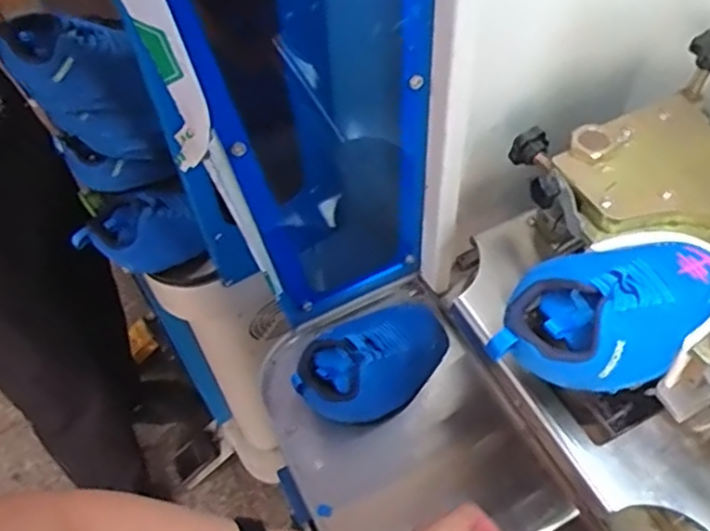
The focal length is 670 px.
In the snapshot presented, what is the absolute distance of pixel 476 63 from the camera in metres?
0.53

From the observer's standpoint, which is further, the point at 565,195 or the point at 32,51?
the point at 32,51

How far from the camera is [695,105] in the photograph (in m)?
0.59

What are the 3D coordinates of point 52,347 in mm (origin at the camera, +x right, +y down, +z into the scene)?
(-467, 127, 1035)

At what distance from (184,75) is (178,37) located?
0.03 m

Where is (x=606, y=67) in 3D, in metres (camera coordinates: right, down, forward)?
(0.240, -0.190, 0.642)

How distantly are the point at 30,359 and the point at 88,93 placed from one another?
0.48 metres

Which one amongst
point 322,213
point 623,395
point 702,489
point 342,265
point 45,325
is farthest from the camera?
point 45,325

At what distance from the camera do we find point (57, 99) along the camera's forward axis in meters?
0.74

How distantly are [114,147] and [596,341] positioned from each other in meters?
0.61

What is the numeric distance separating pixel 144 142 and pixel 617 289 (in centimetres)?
57.4

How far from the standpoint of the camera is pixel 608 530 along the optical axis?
619 millimetres

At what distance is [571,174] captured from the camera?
21.51 inches

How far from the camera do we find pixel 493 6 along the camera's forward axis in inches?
19.29

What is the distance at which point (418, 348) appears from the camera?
699mm

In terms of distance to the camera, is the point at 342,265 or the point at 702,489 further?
the point at 342,265

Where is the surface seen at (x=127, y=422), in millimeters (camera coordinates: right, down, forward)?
(-517, 359, 1528)

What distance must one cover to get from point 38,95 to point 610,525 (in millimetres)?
732

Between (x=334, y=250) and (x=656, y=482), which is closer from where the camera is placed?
(x=656, y=482)

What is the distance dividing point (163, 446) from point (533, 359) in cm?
128.2

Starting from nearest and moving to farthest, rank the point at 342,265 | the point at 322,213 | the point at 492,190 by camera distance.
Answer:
the point at 492,190
the point at 322,213
the point at 342,265

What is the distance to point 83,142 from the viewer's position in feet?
2.74

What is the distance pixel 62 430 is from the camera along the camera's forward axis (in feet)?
3.71
